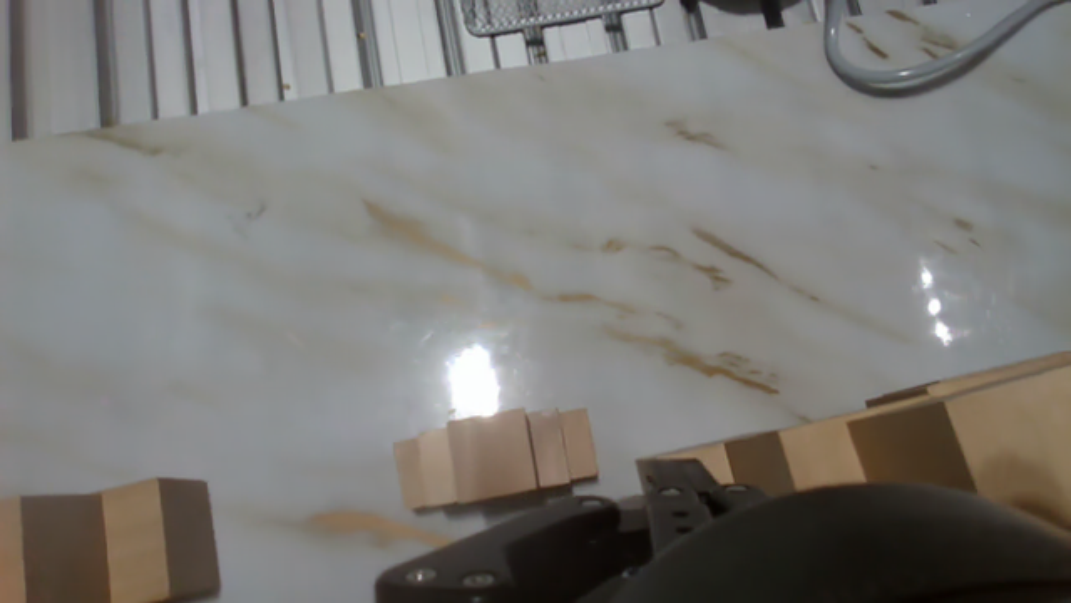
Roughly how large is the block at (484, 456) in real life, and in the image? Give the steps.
Real size ≈ 2.9 cm
Edge pixels: (454, 462), (531, 448)
Apparent size = √((531 - 454)² + (462 - 448)²) = 78 px
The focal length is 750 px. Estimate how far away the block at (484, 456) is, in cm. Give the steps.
Depth = focal length · real size / apparent size = 750 · 2.9 / 78 = 27.9 cm
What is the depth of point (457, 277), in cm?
38.3
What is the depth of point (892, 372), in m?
0.380
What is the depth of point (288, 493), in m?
0.355
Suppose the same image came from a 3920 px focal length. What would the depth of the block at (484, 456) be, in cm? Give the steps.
Depth = focal length · real size / apparent size = 3920 · 2.9 / 78 = 145.7 cm
